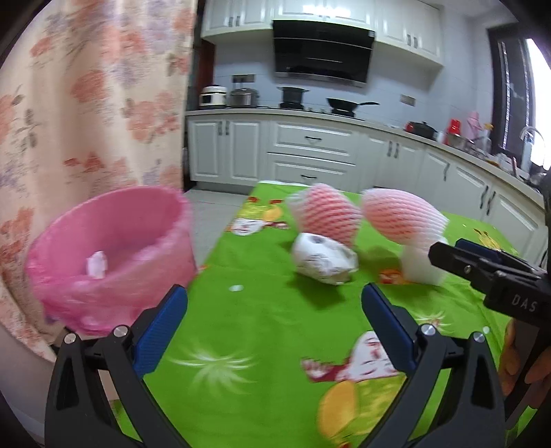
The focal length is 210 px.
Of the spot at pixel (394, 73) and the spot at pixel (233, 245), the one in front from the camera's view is the spot at pixel (233, 245).
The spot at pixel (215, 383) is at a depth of 0.14m.
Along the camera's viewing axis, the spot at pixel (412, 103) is 1.59m out.
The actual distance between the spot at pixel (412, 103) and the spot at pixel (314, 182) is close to 1.45m.
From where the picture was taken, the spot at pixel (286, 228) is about 0.35m away.
